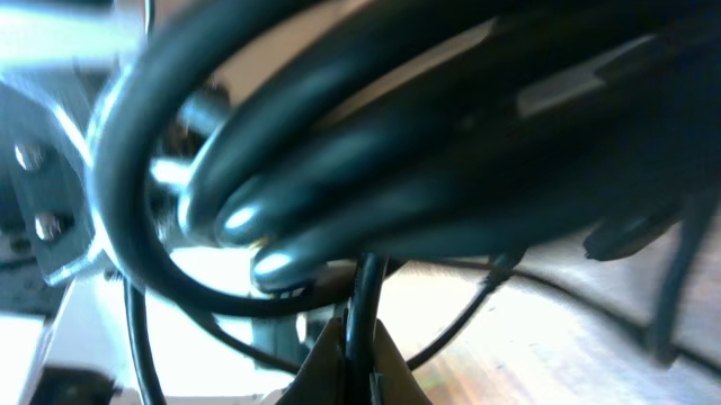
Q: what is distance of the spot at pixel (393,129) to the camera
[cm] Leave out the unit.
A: 6.4
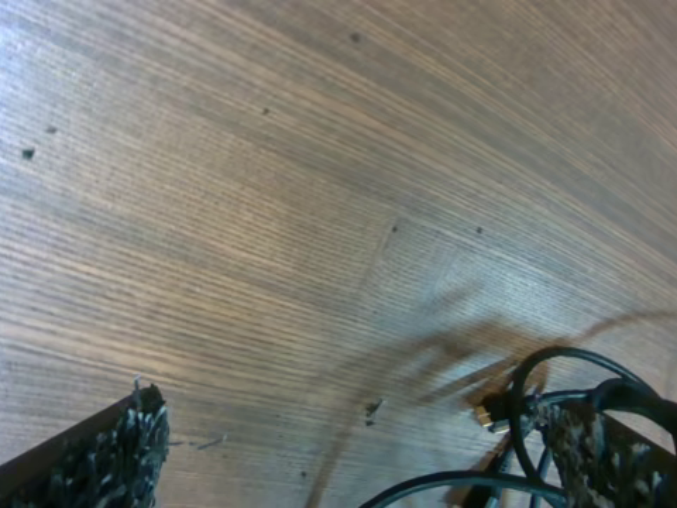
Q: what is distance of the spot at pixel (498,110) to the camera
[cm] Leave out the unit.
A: 21.0
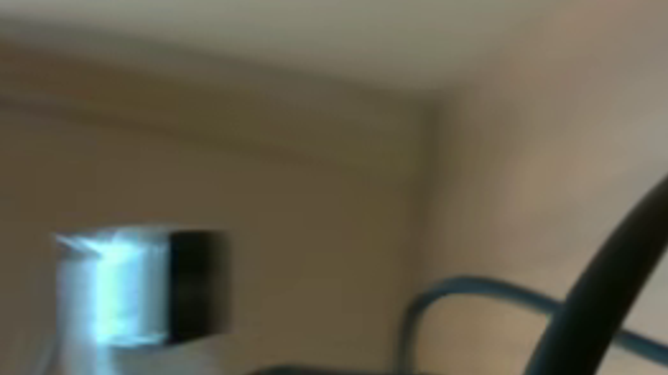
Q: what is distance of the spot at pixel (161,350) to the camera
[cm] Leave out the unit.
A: 29.4
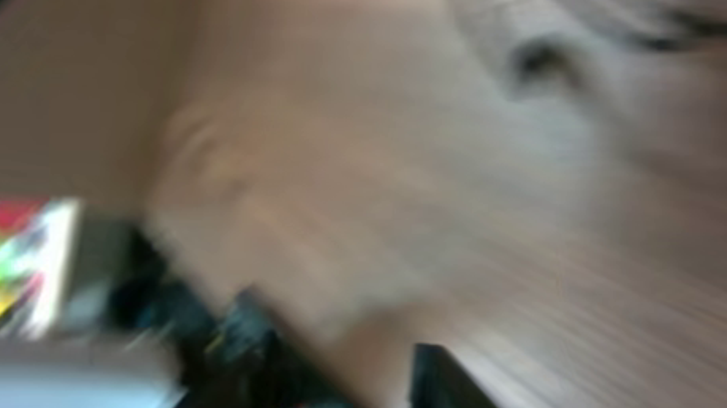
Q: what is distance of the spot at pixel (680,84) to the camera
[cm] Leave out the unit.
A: 29.3
